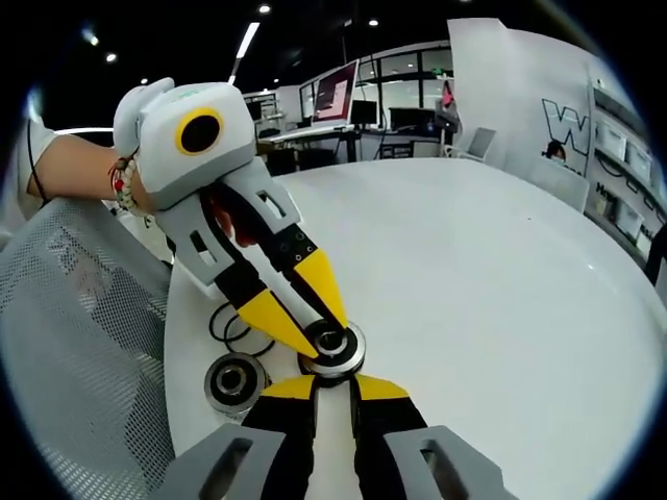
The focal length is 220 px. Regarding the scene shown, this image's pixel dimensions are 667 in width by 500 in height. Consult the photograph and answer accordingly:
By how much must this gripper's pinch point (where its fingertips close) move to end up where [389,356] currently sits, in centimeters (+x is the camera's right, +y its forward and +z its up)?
(3.3, 1.5, 0.0)

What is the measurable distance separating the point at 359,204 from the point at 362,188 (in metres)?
0.094

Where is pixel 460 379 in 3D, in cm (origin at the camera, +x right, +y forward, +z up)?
(8.5, 11.9, -7.7)

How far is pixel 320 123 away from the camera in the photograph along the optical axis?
70.9cm

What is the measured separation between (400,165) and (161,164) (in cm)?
66.8

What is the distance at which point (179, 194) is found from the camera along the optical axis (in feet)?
0.342

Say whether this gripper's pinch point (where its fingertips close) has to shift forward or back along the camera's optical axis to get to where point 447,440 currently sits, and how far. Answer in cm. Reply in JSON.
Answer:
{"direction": "back", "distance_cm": 8.1}

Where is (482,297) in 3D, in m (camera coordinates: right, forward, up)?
(0.139, 0.176, -0.029)

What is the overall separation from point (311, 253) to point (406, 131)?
2.308 m

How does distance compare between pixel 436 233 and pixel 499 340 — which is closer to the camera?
pixel 499 340

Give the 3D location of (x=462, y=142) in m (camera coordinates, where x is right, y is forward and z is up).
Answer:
(1.319, 1.752, 1.295)

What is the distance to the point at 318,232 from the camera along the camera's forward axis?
0.916 feet

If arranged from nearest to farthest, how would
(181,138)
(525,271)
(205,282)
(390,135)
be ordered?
(181,138)
(205,282)
(525,271)
(390,135)

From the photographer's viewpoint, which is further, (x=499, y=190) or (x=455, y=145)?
(x=455, y=145)

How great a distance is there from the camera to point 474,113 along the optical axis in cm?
145.9

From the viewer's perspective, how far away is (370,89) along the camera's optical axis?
2.913 metres

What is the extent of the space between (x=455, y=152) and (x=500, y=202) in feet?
6.405

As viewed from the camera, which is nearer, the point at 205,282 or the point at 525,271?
the point at 205,282

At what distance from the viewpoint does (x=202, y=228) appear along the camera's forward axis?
0.375 feet

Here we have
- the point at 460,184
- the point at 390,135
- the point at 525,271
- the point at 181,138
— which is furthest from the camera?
the point at 390,135

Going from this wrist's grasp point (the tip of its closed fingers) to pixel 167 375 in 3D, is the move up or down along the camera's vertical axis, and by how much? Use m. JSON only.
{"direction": "down", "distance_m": 0.024}

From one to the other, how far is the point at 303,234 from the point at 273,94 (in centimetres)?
521.2

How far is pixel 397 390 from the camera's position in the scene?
85mm

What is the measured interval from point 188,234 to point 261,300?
0.200ft

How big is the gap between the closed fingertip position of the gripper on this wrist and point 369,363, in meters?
0.022

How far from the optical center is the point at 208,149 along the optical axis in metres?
0.095

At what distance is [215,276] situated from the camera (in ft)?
0.360
